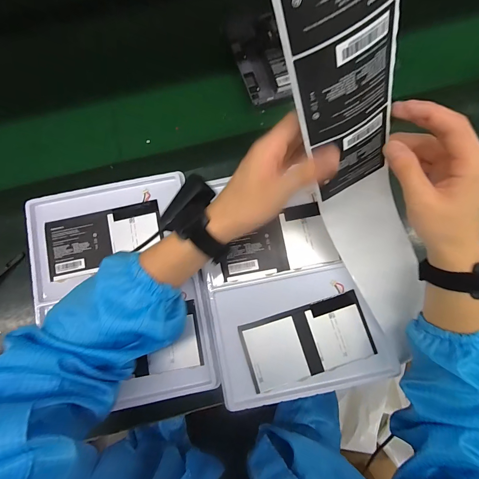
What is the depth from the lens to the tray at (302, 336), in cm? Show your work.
Edges: (217, 356), (396, 356)
Actual span across the view ≈ 25.2 cm
Apparent span = 396 − 217 = 179 px
Focal length ≈ 280 px
Depth = focal length × actual span / apparent span = 280 × 25.2 / 179 = 39.4 cm
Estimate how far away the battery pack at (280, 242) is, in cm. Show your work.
Edges: (220, 264), (330, 240)
Actual span across the view ≈ 16.6 cm
Apparent span = √((330 − 220)² + (264 − 240)²) = 113 px
Depth = focal length × actual span / apparent span = 280 × 16.6 / 113 = 41.1 cm
